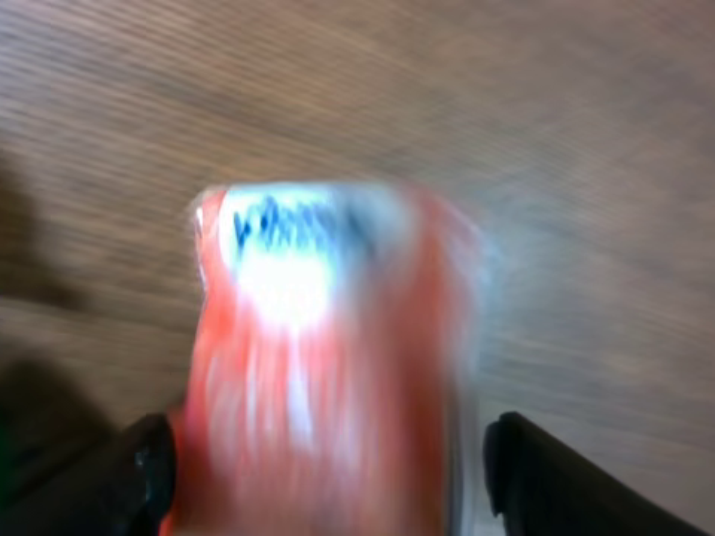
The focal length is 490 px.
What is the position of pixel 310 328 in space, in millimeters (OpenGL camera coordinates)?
(-9, -12, -95)

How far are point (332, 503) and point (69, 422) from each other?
10.9 cm

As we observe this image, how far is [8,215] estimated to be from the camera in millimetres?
128

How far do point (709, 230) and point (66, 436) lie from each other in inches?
10.18

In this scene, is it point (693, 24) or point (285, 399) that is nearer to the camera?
point (285, 399)

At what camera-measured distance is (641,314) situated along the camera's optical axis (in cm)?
21.2

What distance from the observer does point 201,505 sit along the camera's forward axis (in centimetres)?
8.9

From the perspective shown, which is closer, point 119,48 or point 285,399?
point 285,399

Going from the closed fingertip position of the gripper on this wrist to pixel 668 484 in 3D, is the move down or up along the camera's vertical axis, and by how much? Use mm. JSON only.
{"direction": "down", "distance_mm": 80}

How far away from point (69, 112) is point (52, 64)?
12 millimetres

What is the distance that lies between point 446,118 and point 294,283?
8.9cm

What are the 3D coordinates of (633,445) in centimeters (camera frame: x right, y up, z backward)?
(13.4, -8.7, -23.9)

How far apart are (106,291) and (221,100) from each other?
66 millimetres

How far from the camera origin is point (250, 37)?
0.435 ft

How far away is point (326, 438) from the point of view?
90 mm

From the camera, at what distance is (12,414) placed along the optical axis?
145 millimetres

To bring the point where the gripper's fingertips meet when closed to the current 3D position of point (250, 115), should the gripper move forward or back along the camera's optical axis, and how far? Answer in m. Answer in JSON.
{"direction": "forward", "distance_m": 0.044}

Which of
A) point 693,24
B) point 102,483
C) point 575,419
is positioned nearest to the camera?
point 102,483

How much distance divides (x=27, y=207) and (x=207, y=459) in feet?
0.297

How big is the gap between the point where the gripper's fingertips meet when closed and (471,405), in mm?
118

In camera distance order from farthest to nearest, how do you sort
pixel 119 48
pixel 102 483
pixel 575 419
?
pixel 575 419, pixel 119 48, pixel 102 483

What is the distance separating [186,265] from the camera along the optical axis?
5.77 inches

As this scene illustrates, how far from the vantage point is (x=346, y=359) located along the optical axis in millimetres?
94

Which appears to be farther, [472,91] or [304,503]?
[472,91]

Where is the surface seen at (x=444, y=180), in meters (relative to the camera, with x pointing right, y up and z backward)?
(0.029, 0.029, -0.164)

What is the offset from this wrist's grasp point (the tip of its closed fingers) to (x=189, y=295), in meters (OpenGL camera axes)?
(-0.048, 0.025, -0.055)

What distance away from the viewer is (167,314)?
0.490ft
